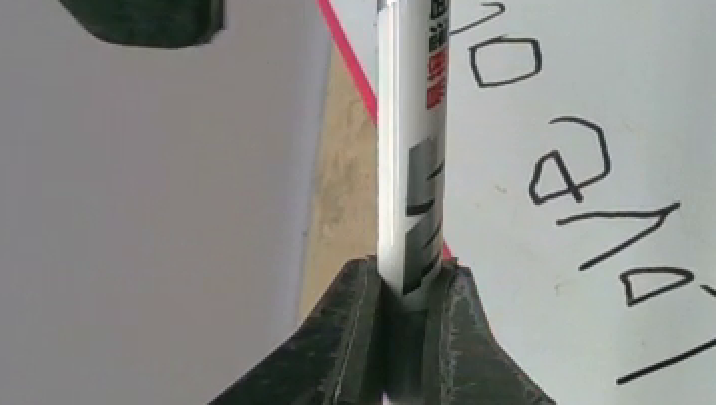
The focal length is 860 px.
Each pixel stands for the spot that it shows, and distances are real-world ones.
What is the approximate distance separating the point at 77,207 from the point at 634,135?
0.493 meters

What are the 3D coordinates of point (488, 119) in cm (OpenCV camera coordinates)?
(5.5, -3.5, 35.3)

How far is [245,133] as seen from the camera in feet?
2.517

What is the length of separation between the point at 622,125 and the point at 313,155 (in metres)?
0.496

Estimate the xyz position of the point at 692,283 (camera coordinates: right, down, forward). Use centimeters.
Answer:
(11.5, 2.8, 28.7)

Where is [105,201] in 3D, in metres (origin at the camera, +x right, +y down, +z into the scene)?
(-0.196, -0.002, 0.705)

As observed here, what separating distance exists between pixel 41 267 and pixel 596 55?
48.9cm

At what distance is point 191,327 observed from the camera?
29.65 inches

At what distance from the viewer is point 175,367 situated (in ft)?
2.456

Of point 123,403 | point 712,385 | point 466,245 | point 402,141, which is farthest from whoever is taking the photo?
point 123,403

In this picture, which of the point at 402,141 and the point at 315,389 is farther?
the point at 402,141

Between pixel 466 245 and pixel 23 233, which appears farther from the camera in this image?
pixel 23 233

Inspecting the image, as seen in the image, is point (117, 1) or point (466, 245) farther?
point (466, 245)

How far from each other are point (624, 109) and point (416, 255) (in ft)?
0.737

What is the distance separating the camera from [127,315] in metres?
0.722

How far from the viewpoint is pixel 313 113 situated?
0.802 m

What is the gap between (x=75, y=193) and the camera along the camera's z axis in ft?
2.271

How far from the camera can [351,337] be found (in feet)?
0.356

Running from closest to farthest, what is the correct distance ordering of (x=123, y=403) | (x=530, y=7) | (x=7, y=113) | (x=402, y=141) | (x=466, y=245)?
(x=402, y=141), (x=466, y=245), (x=530, y=7), (x=7, y=113), (x=123, y=403)

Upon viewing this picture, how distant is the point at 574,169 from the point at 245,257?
0.489 metres

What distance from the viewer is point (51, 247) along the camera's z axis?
27.05 inches

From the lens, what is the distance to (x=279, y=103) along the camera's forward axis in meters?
0.783

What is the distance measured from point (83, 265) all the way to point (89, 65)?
0.156 meters
